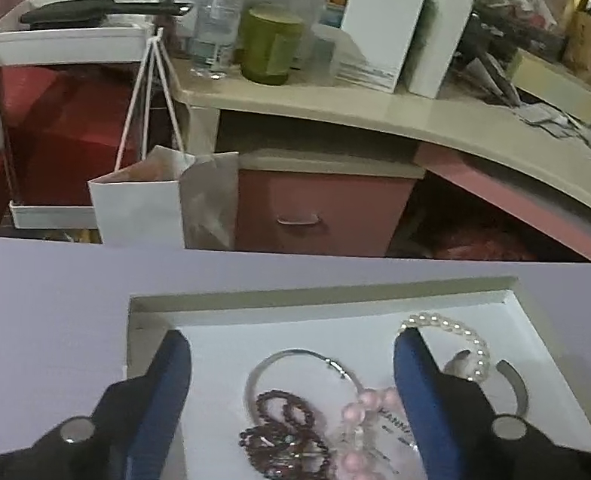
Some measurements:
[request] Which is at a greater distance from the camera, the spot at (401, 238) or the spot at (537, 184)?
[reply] The spot at (401, 238).
